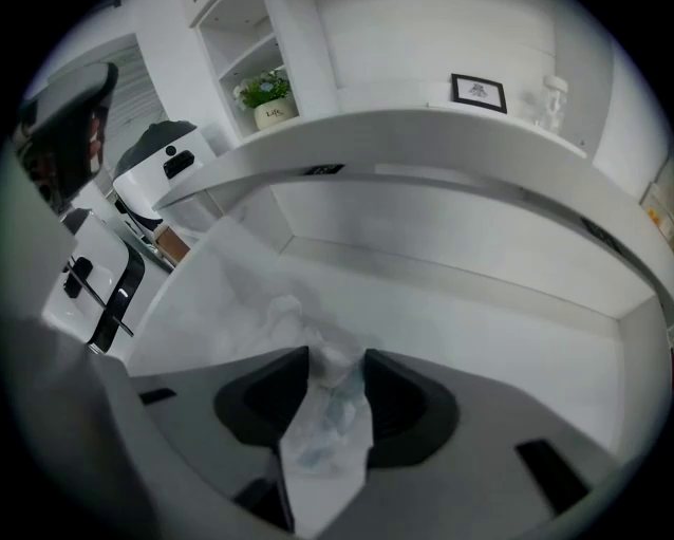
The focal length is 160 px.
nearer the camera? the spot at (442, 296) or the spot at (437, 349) the spot at (437, 349)
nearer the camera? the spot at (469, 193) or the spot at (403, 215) the spot at (469, 193)
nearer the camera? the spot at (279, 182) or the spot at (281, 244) the spot at (279, 182)
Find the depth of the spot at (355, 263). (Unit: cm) 17.0 cm
